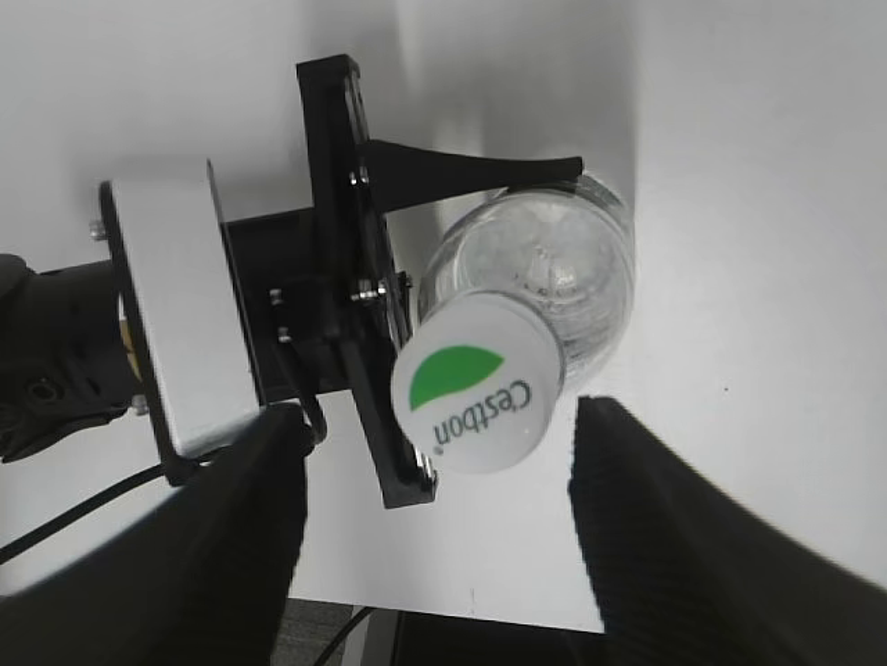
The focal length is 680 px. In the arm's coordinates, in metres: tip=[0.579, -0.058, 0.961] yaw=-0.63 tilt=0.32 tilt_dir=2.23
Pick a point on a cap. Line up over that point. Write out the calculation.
Cap: pixel (477, 386)
Where the gripper would land: (440, 450)
Error right in the image ≈ 0.006 m
Error up in the image ≈ 0.013 m
Image right, in the arm's axes = (cos(yaw), sin(yaw)) = (cos(-0.63), sin(-0.63)) = (0.808, -0.589)
Image up, in the arm's axes = (-sin(yaw), cos(yaw)) = (0.589, 0.808)
Move = error right × image right + error up × image up = 0.006 × (0.808, -0.589) + 0.013 × (0.589, 0.808) = (0.013, 0.007) m
Goal = tip + move = (0.579, -0.058) + (0.013, 0.007) = (0.592, -0.051) m
Length of the move = √(0.013² + 0.007²) = 0.015 m
Already lined up (within 0.02 m)? 0.015 < 0.02, so yes
